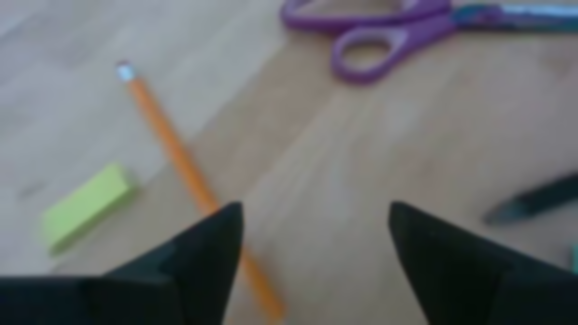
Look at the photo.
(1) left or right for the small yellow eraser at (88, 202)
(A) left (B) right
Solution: A
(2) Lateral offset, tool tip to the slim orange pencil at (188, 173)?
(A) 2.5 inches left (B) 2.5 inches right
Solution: A
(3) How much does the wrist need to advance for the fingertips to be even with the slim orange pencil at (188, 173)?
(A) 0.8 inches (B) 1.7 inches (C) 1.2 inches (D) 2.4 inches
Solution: B
